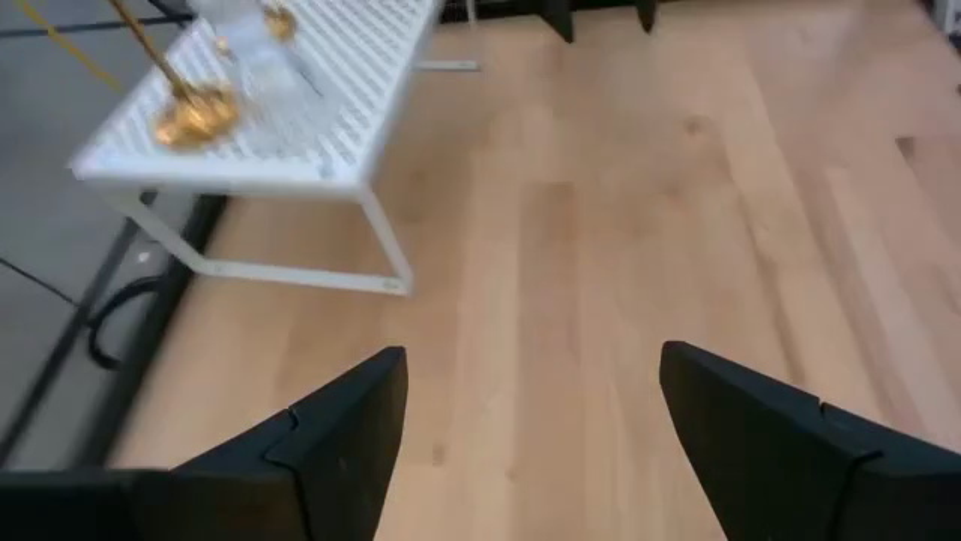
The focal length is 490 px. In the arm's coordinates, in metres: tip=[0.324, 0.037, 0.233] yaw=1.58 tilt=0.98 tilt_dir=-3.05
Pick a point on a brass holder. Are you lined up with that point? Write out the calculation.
Brass holder: at (201, 113)
Going straight down, the gripper lands at: (549, 526)
Gap right in the image ≈ -0.213 m
Gap up in the image ≈ 0.233 m
Image right, in the arm's axes = (cos(yaw), sin(yaw)) = (cos(1.58), sin(1.58)) = (-0.009, 1.000)
Image up, in the arm's axes = (-sin(yaw), cos(yaw)) = (-1.000, -0.009)
Move = gap right · image right + gap up · image up = -0.213 · (-0.009, 1.000) + 0.233 · (-1.000, -0.009) = (-0.231, -0.215) m
New position = tip + move = (0.324, 0.037) + (-0.231, -0.215) = (0.093, -0.178) m
Distance to move = √((-0.231)² + (-0.215)²) = 0.316 m
Lined up (within 0.02 m)? 0.316 ≥ 0.02, so no
